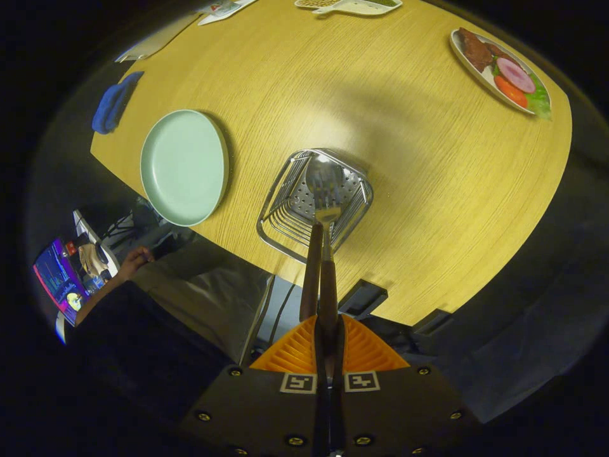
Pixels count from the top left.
1. Next: depth of the spot at pixel column 174, row 205 minus depth of the spot at pixel column 362, row 101.
About 12.5 cm.
2. Where along the depth axis is the spot at pixel column 219, row 232, counting from the camera?
The spot at pixel column 219, row 232 sits about 33.1 cm away.
3. The pale green plate near column 184, row 166 and the wooden table near column 422, row 190: which one is nearer to the camera?
Should be the wooden table.
